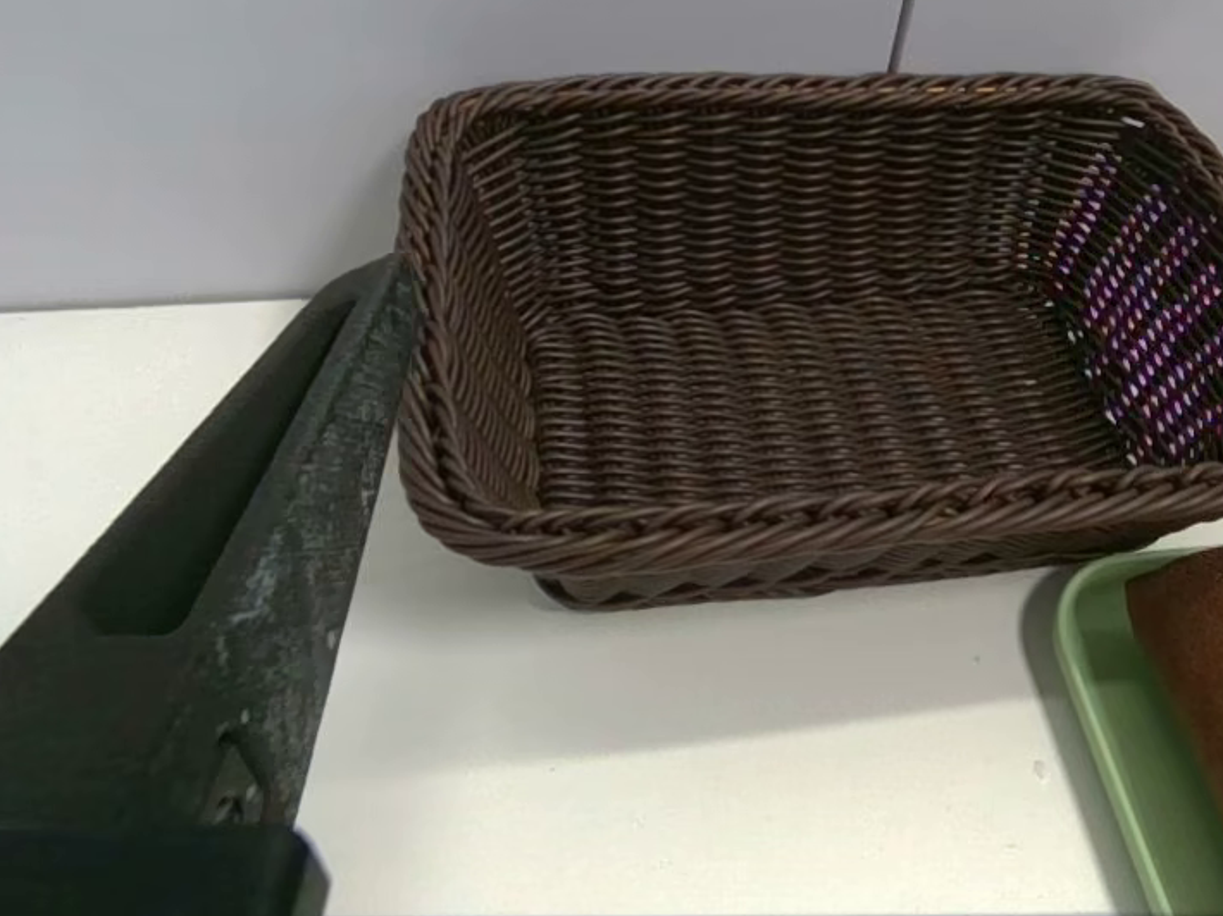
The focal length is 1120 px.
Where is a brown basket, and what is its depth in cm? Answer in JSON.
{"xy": [831, 333], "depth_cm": 47.2}
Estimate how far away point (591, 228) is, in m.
0.444
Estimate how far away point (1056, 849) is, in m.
0.341
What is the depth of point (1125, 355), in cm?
44.8
